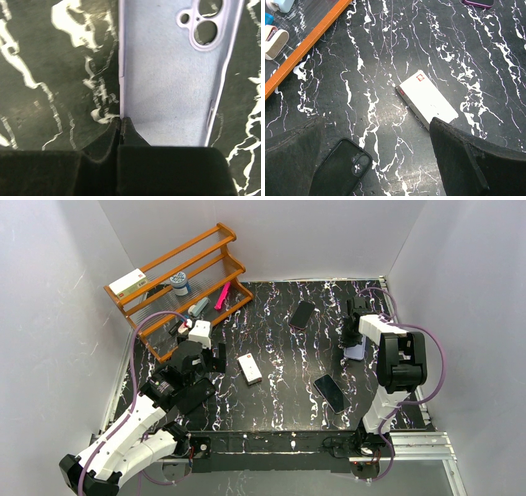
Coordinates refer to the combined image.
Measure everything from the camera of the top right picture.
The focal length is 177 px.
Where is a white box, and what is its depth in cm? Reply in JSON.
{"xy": [426, 100], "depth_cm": 32.3}
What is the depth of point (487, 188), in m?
0.07
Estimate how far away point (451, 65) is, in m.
0.38
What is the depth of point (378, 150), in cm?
33.3
